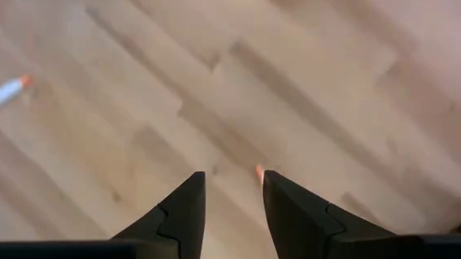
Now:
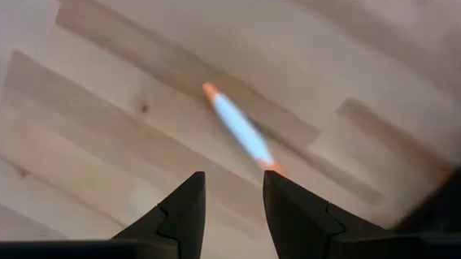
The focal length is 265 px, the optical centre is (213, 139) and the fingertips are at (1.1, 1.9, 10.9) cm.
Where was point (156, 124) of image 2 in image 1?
[220, 184]
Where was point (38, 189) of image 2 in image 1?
[123, 212]
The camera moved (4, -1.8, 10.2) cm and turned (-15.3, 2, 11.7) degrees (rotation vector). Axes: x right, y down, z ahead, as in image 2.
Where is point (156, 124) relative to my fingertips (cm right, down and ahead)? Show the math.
In image 1: (220, 184)
Lens distortion: small
Without the rotation = (220, 184) rotated by (15.3, -2, -11.7) degrees = (212, 112)
Disparity in x = 212 − 156 = 56 px
Pixels from centre = 212 − 213 = -1 px
Depth = (focal length × move right − pixels from centre × move ahead) / disparity = (265 × 4 − (-1) × 10.2) / 56 = (1060 − (-10.2)) / 56 = 1070.2 / 56 = 19.1 cm
Right of the camera = (x − centre x) × depth / focal length = (156 − 213) × 19.1 / 265 = -4.1 cm
Down from the camera = (y − centre y) × depth / focal length = (124 − 139) × 19.1 / 265 = -1.1 cm
From the fingertips = (right, down, depth) − fingertips = (-4.1, -1.1, 19.1) − (1.1, 1.9, 10.9) = (-5.2, -3.0, 8.2) cm
Would closing now pinch that exact spot? no
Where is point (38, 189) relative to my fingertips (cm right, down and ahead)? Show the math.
In image 1: (123, 212)
Lens distortion: small
Without the rotation = (123, 212) rotated by (15.3, -2, -11.7) degrees = (126, 157)
Disparity in x = 126 − 38 = 88 px
Pixels from centre = 126 − 213 = -87 px
Depth = (focal length × move right − pixels from centre × move ahead) / disparity = (265 × 4 − (-87) × 10.2) / 88 = (1060 − (-887.4)) / 88 = 1947.4 / 88 = 22.1 cm
Right of the camera ≈ -14.7 cm
Down from the camera ≈ 4.3 cm
From the fingertips = (right, down, depth) − fingertips = (-14.7, 4.3, 22.1) − (1.1, 1.9, 10.9) = (-15.8, 2.4, 11.2) cm
Would closing now pinch that exact spot? no
